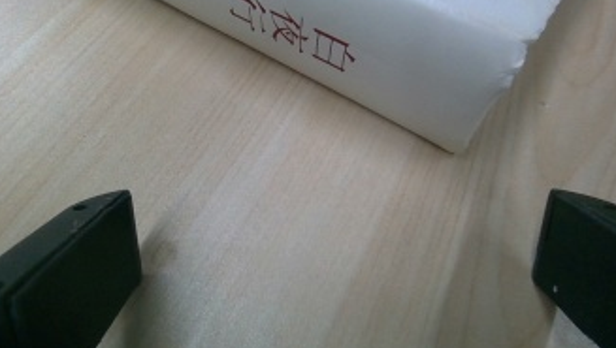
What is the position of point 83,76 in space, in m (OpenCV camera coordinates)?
(-0.068, -0.030, 0.122)

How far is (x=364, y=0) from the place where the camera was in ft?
0.30

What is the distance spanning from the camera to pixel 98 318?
6.8cm

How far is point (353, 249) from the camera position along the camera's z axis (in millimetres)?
99

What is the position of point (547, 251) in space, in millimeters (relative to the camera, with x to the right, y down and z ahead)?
(48, 15, 83)

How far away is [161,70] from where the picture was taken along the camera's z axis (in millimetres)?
124

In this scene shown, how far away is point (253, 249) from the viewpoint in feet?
0.32

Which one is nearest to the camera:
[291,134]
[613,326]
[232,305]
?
[613,326]

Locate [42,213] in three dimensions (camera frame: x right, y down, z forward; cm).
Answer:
(-6.7, 1.0, 10.0)

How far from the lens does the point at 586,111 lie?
121 mm

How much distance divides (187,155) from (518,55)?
81 millimetres

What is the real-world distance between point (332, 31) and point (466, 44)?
3.1 cm

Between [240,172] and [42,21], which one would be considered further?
[42,21]

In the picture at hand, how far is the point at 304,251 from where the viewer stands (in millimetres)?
98

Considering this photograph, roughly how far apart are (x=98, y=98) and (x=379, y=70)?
81mm

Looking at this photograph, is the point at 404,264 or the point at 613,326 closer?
the point at 613,326

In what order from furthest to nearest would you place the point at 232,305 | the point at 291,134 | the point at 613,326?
the point at 291,134 → the point at 232,305 → the point at 613,326

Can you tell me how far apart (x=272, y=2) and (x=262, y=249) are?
6.2 cm

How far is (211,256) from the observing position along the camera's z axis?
0.317 feet

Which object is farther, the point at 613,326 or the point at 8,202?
the point at 8,202

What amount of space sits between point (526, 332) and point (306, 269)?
2.00 inches

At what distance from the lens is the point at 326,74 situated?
11.3 centimetres

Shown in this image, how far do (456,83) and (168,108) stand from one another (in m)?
0.08
